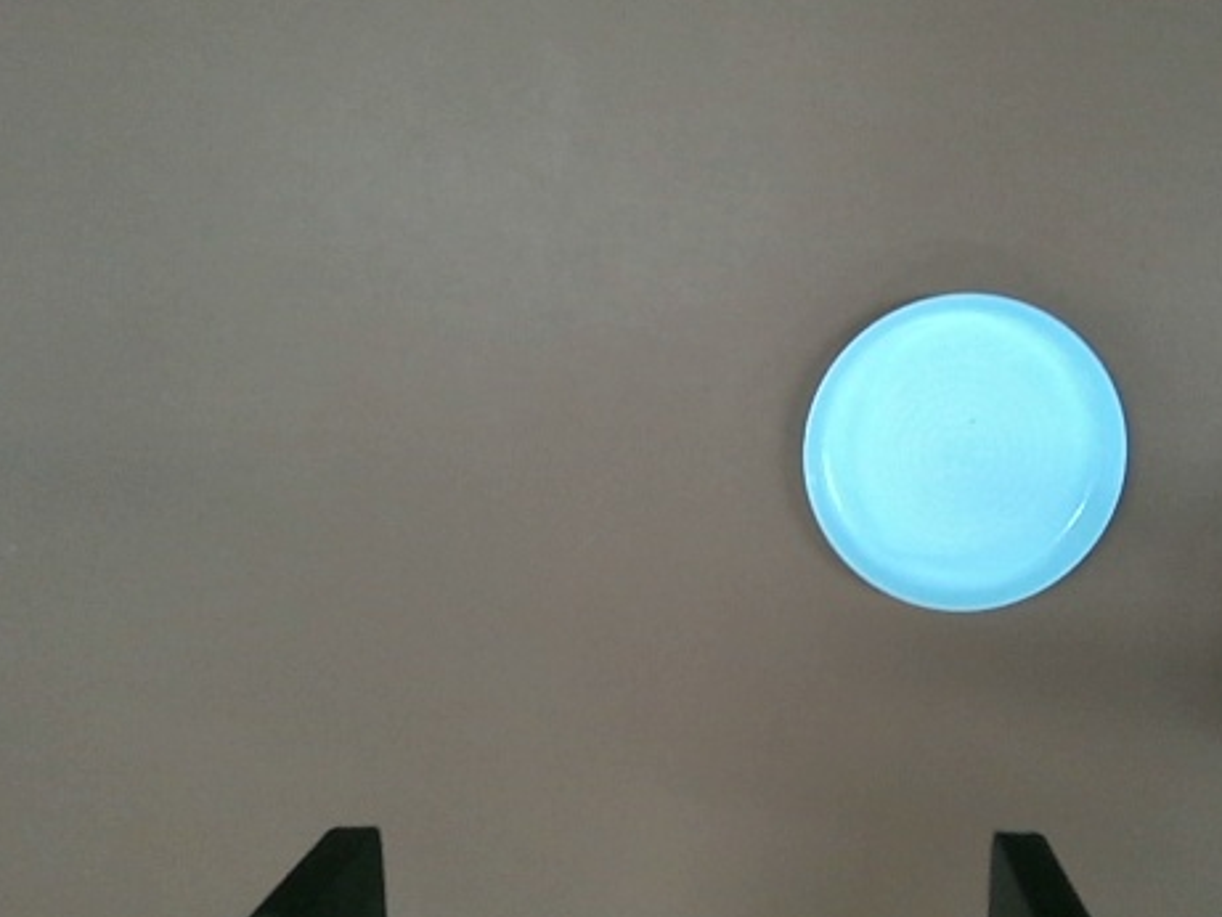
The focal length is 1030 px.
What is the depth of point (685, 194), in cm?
60.8
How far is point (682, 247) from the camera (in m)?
0.613
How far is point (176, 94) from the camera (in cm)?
62.4
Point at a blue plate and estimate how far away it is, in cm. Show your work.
Pixel: (963, 457)
Edges: (804, 453), (1125, 453)
Span in the image = 1125 - 804 = 321 px
Real span ≈ 18.6 cm
Depth = focal length · real span / span in the image = 1030 · 18.6 / 321 = 59.7 cm
